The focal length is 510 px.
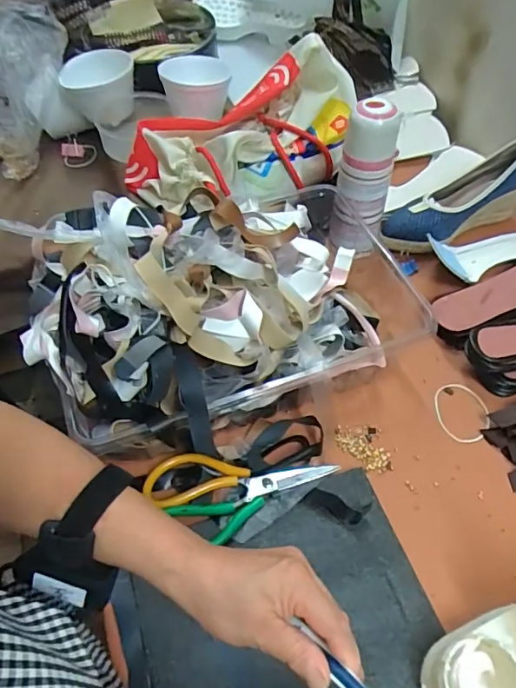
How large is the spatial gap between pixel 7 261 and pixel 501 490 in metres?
0.76

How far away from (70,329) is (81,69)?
604mm

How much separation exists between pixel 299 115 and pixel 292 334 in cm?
40.3

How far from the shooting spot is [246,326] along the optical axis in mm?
481

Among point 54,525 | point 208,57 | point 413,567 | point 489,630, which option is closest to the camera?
point 54,525

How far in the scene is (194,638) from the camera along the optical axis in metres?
0.44

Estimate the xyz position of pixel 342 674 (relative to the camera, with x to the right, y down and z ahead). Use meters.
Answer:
(0.053, 0.205, 0.317)

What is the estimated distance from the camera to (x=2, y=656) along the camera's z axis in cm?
25.1

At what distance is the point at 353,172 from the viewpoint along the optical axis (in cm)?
61.3

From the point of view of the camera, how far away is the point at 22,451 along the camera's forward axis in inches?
13.52

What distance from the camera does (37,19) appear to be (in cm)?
86.2

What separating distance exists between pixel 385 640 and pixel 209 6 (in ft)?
3.65

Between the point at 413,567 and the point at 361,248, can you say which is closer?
the point at 413,567

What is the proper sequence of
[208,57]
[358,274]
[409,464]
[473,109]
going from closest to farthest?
[409,464] < [358,274] < [473,109] < [208,57]

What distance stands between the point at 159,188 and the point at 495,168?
46.9cm

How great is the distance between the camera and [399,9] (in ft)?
2.73

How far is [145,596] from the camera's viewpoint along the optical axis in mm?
460

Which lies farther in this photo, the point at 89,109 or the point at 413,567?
the point at 89,109

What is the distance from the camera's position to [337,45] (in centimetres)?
84.5

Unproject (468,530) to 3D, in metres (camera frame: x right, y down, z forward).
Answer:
(0.207, 0.183, 0.503)

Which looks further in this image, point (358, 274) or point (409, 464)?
point (358, 274)

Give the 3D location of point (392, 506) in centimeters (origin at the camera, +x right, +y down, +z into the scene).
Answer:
(13.6, 16.4, 51.7)

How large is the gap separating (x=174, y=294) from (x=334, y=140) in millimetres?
416
